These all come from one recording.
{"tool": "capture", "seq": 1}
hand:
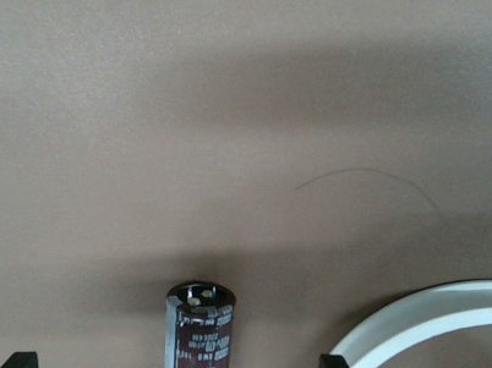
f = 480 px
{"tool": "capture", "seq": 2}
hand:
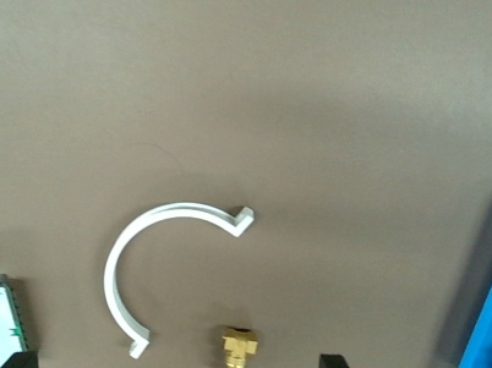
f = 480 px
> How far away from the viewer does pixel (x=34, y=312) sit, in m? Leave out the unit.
0.487
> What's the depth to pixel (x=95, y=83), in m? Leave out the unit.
0.443
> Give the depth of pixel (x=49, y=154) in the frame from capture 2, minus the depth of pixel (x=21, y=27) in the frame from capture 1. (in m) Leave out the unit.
0.260
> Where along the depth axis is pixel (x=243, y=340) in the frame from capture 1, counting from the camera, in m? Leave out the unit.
0.225
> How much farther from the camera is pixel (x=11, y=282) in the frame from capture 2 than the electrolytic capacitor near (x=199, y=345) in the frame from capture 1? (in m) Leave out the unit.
0.284
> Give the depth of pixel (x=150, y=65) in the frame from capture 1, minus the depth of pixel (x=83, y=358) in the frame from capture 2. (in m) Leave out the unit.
-0.311
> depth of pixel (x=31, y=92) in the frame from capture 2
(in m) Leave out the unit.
0.437
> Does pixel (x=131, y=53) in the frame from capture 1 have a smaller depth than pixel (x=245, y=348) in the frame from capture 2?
yes
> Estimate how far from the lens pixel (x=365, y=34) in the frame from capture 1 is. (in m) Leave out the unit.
0.195
